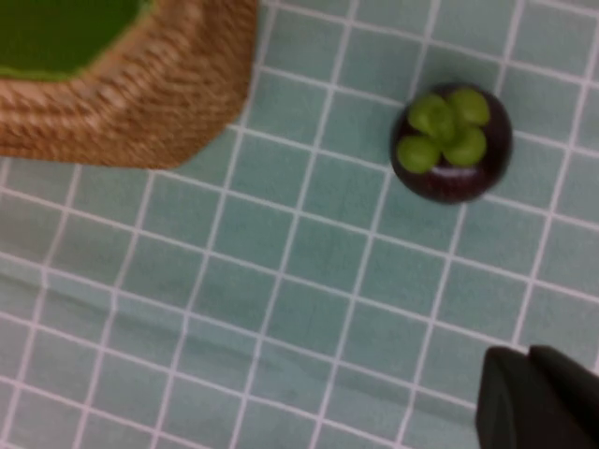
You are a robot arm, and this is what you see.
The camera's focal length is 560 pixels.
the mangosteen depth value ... 29 cm
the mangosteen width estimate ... 6 cm
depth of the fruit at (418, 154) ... 29 cm
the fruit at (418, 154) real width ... 2 cm
